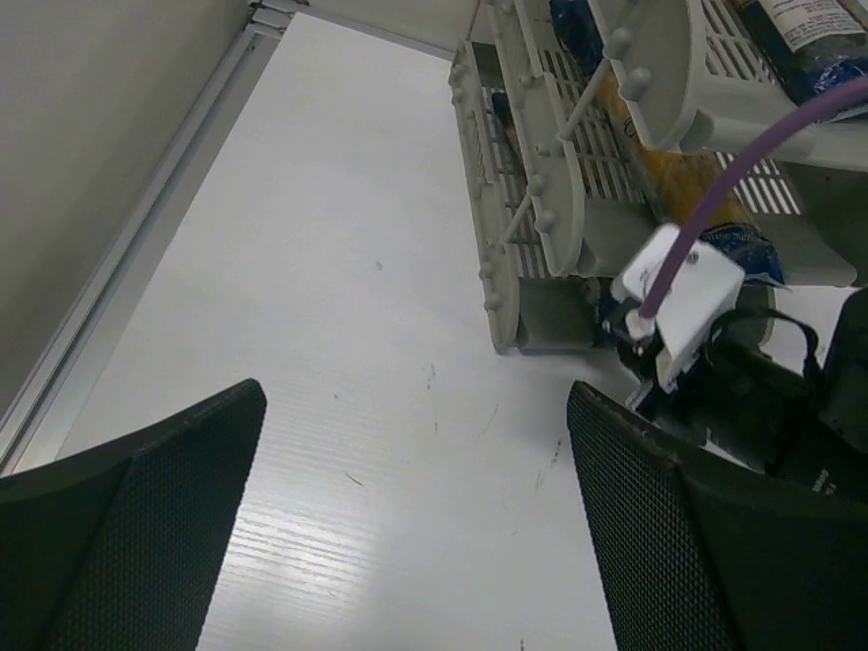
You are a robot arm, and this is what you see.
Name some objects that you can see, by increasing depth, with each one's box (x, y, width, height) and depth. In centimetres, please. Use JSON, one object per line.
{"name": "blue plastic package", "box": [730, 0, 138, 104], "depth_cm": 27.5}
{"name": "blue plastic package", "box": [551, 0, 233, 286], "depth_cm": 33.7}

